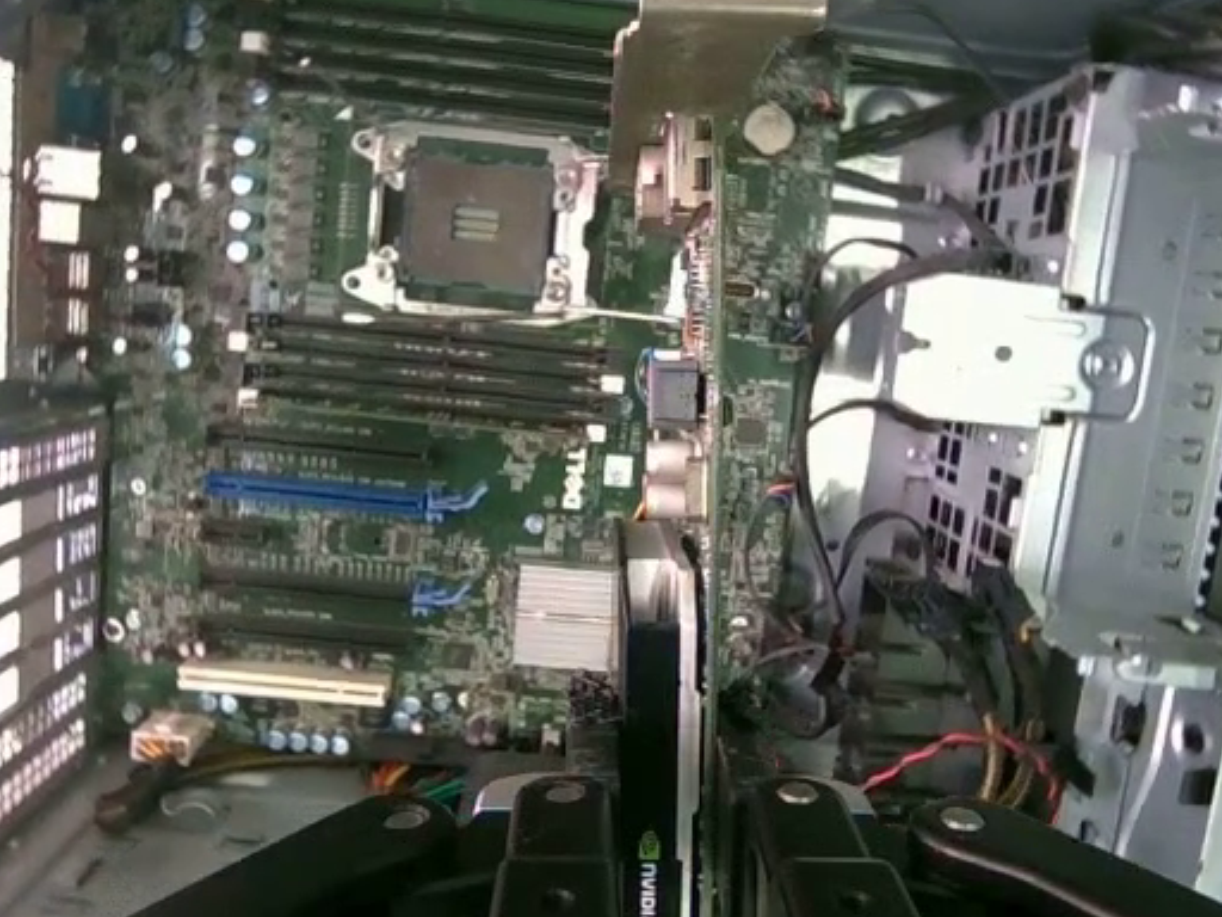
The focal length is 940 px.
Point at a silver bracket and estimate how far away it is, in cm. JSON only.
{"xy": [996, 352], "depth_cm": 31.4}
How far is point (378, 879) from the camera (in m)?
0.09
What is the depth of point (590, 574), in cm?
39.4
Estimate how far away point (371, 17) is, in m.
0.37
